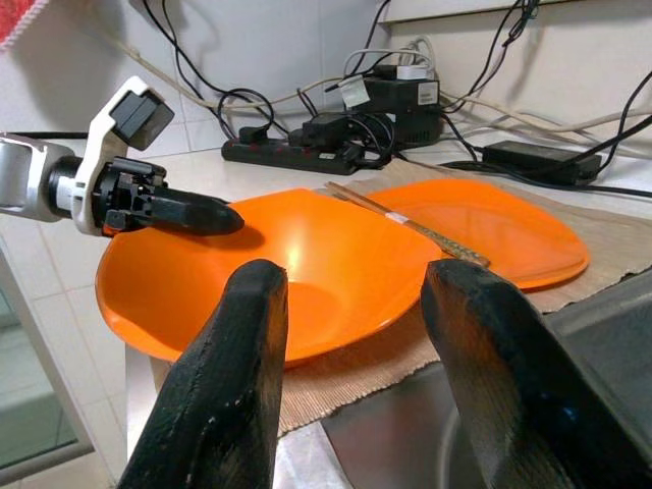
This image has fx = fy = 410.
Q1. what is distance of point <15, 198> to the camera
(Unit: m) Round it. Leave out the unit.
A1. 0.29

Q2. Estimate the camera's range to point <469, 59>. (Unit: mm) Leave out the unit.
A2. 661

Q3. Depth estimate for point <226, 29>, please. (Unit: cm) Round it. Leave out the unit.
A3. 74

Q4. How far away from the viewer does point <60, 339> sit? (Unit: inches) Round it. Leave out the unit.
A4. 34

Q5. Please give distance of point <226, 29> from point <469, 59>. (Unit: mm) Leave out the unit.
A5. 427

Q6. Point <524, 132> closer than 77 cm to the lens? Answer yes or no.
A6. yes

